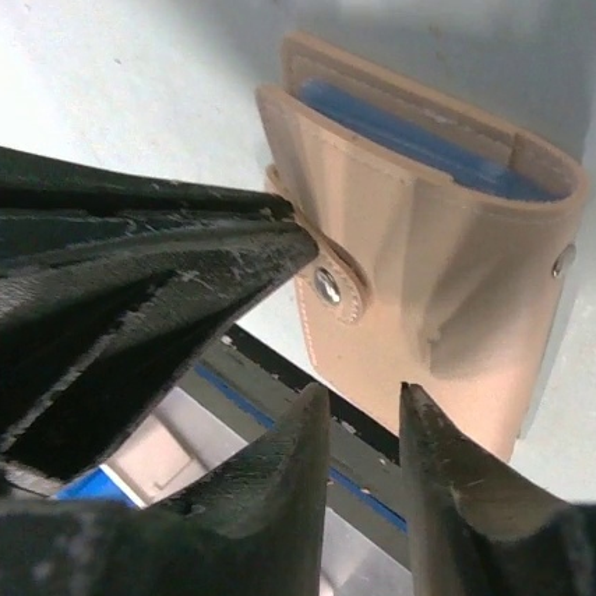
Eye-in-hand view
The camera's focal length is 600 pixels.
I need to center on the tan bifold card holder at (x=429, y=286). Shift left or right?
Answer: Right
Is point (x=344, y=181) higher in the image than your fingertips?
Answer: Yes
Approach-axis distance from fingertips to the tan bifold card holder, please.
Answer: 5 mm
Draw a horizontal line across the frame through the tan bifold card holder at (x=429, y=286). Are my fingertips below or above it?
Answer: Below
